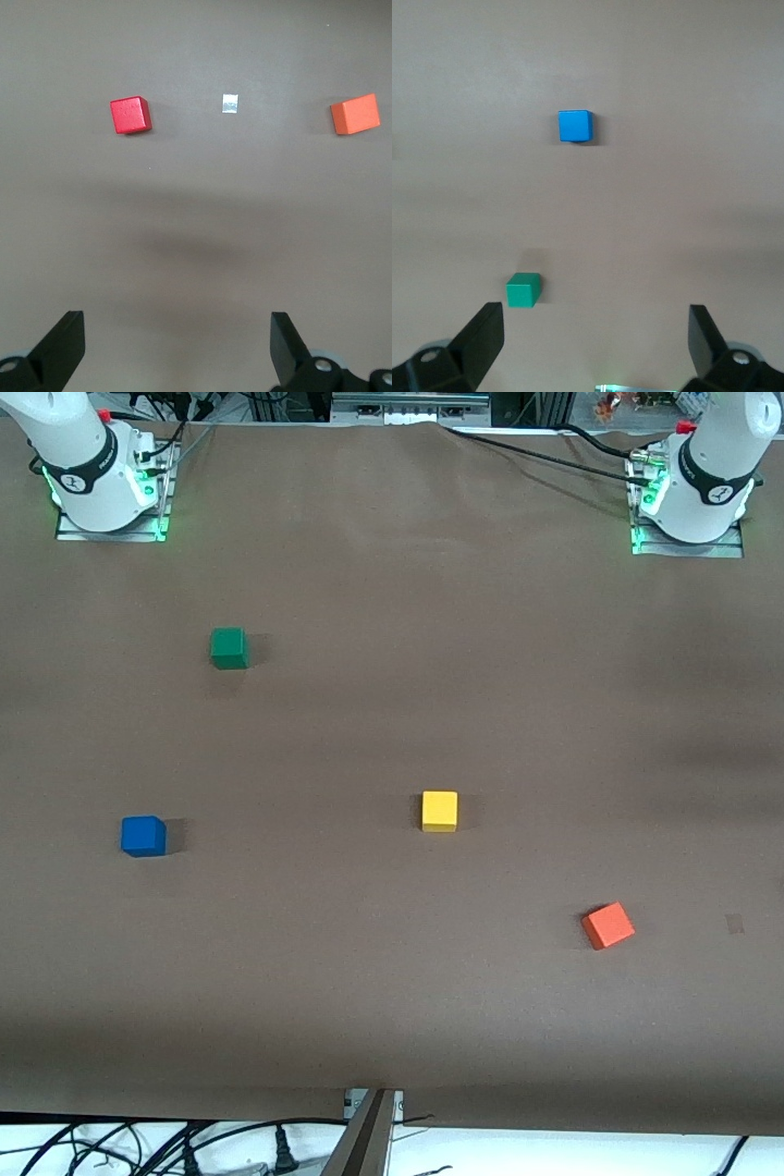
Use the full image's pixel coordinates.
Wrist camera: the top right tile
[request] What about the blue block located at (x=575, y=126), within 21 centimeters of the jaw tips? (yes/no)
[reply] no
